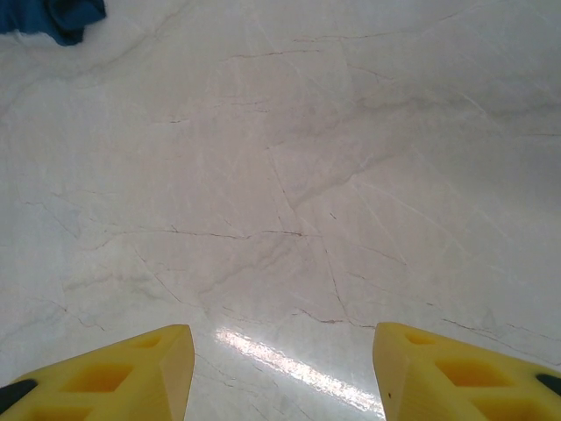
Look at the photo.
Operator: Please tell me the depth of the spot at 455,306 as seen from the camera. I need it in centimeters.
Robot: 17.1
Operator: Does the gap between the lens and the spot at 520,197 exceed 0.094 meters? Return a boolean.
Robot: True
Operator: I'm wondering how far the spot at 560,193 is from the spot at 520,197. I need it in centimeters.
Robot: 1.5
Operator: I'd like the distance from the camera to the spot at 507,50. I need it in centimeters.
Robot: 16.2
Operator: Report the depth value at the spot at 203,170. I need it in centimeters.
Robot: 23.8
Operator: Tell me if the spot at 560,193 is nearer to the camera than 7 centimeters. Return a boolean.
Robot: False
